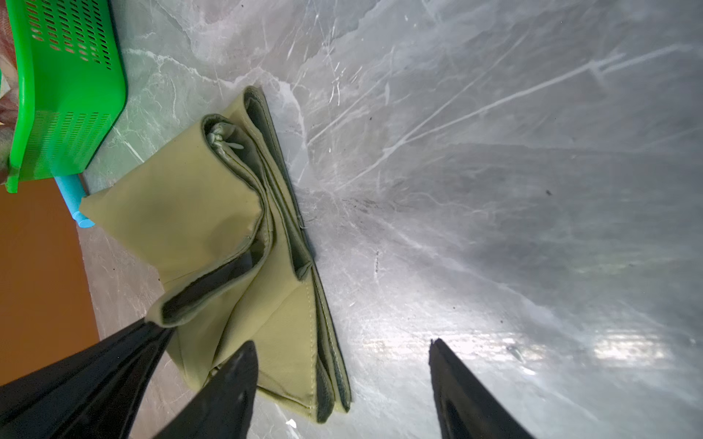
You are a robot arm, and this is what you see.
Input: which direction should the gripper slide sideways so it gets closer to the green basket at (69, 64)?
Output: left
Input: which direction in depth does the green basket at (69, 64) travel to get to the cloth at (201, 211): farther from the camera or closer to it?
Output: closer
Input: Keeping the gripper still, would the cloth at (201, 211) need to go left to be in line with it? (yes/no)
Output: no
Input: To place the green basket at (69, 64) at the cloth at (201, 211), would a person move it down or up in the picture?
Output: down
